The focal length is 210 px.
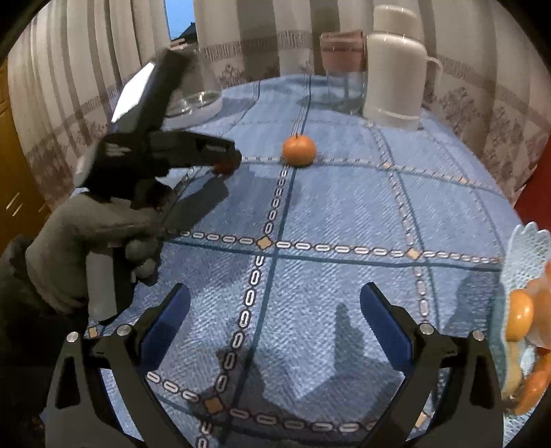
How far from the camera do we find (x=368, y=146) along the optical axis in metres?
0.26

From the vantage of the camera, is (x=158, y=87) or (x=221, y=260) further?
(x=221, y=260)

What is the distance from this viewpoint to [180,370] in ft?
0.34

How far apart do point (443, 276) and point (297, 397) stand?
0.14 metres

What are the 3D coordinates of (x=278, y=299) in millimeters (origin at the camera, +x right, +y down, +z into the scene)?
(4, 51, 140)

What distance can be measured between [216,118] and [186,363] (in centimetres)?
44.8

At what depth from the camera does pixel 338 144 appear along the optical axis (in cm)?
26.8

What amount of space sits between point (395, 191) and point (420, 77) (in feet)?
0.85

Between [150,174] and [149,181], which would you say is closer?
[150,174]

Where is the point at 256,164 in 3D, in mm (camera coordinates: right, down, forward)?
(-21, -76, 257)

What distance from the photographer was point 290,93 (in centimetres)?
44.2

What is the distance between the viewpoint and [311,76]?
0.42 metres

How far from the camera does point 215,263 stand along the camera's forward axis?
0.544ft

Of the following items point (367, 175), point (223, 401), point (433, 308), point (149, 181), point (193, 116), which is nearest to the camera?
point (223, 401)

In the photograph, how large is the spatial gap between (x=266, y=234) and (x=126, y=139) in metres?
0.13

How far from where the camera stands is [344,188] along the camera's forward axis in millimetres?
209

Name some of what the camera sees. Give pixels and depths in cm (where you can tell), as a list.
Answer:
- mandarin (299, 150): 22.9 cm
- red fruit (223, 168)
- basket (523, 255)

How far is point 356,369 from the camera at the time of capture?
0.326 feet
